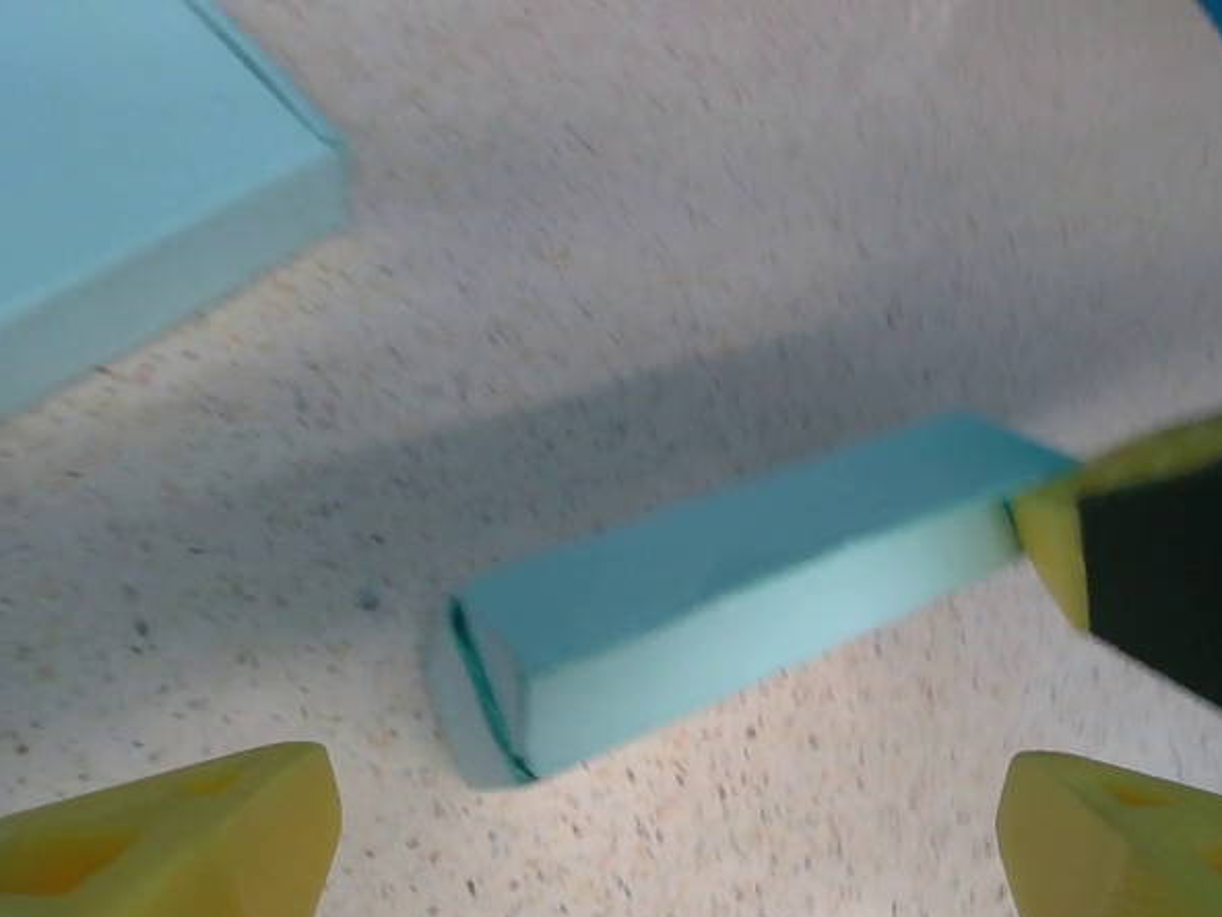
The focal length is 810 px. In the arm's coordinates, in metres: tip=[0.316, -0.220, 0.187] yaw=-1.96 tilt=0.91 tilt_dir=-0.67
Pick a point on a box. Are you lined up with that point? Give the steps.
Box: at (740, 589)
Spot straight below the gripper: (484, 809)
Gap right in the picture ≈ 0.033 m
Gap up in the picture ≈ 0.041 m
Picture right, in the arm's axes = (cos(yaw), sin(yaw)) = (cos(-1.96), sin(-1.96)) = (-0.379, -0.925)
Picture up, in the arm's axes = (-sin(yaw), cos(yaw)) = (0.925, -0.379)
Move = gap right * picture right + gap up * picture up = 0.033 * (-0.379, -0.925) + 0.041 * (0.925, -0.379) = (0.025, -0.046) m
New position = tip + move = (0.316, -0.220) + (0.025, -0.046) = (0.341, -0.266) m
Length of the move = sqrt(0.025^2 + (-0.046)^2) = 0.052 m
Lined up (within 0.02 m)? 0.052 >= 0.02, so no
